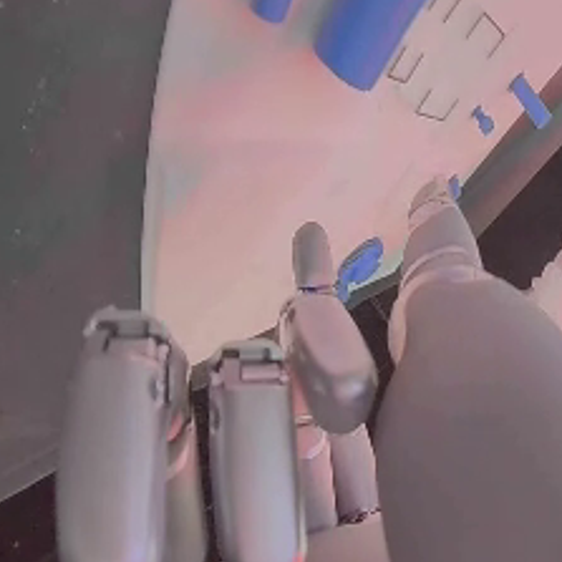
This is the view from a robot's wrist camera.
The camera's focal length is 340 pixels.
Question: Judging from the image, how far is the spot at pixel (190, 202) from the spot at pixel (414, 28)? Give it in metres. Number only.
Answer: 0.14

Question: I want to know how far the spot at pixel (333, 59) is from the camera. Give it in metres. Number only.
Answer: 0.13

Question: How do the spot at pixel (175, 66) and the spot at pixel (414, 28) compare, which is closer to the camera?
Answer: spot at pixel (175, 66)

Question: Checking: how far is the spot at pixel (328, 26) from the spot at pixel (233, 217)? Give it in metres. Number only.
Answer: 0.12

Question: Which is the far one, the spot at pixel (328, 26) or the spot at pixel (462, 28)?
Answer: spot at pixel (462, 28)

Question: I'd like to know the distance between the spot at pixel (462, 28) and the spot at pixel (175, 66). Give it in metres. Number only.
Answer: 0.15

